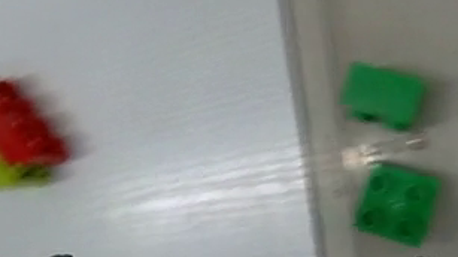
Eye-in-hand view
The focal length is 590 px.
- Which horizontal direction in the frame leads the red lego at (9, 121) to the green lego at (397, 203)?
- right
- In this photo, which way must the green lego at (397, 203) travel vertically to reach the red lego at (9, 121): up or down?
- up
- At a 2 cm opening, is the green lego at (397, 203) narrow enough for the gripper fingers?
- no
